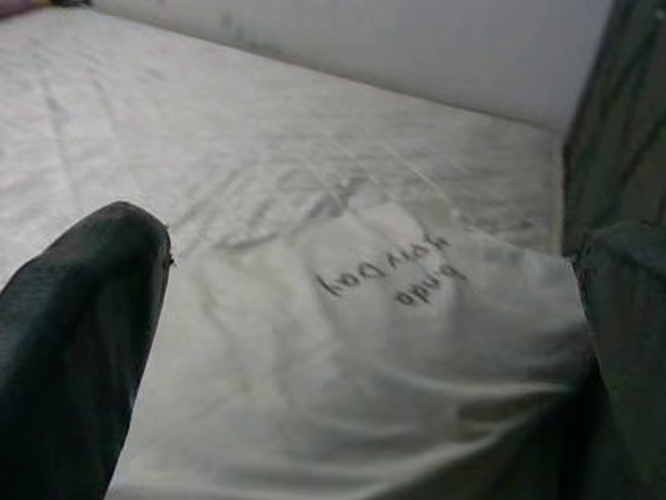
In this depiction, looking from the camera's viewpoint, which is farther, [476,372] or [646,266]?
[476,372]

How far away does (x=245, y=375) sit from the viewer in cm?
41.7

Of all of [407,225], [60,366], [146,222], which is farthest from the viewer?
[407,225]

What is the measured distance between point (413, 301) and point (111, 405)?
0.43 m

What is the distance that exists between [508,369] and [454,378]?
0.196 feet

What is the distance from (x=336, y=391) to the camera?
421 millimetres

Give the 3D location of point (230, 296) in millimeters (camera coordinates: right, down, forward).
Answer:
(-78, 35, 490)

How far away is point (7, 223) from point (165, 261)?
776mm

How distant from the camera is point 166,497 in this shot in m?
0.34

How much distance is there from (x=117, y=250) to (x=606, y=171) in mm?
810

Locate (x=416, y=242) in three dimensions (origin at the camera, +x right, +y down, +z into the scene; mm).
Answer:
(75, -7, 581)

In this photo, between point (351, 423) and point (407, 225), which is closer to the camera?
point (351, 423)

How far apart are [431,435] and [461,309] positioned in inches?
4.42

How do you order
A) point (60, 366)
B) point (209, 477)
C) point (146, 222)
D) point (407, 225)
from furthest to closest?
point (407, 225), point (209, 477), point (146, 222), point (60, 366)

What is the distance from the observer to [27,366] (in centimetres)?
6.1

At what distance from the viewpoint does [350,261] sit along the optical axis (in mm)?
540

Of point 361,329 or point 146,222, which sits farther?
point 361,329

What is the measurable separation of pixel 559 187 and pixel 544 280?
600mm

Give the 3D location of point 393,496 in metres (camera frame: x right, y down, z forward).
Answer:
(0.036, 0.148, 0.399)

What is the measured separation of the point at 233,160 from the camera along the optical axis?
1.03 meters

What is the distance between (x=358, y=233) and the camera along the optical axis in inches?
23.60

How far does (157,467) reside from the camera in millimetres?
356

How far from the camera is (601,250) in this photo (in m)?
0.10
